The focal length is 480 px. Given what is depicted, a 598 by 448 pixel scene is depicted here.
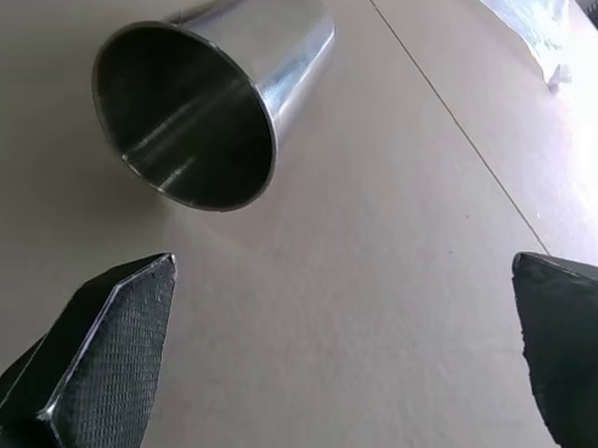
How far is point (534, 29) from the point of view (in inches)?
17.93

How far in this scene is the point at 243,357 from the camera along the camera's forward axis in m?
0.15

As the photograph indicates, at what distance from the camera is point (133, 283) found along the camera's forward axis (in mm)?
78

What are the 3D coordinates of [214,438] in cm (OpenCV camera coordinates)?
(-2.3, 5.8, 13.0)

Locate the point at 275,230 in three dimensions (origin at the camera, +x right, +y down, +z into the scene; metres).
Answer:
(-0.009, 0.002, 0.177)

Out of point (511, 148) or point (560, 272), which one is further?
point (511, 148)

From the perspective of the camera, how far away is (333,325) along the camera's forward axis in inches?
6.81

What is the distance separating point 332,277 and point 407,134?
0.381 feet

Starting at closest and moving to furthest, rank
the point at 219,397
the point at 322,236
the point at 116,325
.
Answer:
1. the point at 116,325
2. the point at 219,397
3. the point at 322,236

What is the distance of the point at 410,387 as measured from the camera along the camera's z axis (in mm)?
179

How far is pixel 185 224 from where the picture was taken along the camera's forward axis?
0.503 feet

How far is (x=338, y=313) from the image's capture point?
176 mm

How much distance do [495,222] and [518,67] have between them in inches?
7.91

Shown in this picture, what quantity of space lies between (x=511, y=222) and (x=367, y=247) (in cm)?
12.5

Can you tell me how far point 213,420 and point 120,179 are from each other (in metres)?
0.07

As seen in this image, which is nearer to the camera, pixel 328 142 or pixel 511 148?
pixel 328 142

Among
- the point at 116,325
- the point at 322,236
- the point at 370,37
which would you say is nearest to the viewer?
the point at 116,325

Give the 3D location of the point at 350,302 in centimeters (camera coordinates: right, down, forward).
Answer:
(2.0, 3.0, 18.3)

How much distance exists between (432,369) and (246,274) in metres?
0.09

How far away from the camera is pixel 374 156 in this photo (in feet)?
0.77

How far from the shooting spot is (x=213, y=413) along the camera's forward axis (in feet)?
0.44

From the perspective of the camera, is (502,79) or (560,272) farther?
(502,79)

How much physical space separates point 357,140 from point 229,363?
0.13 m
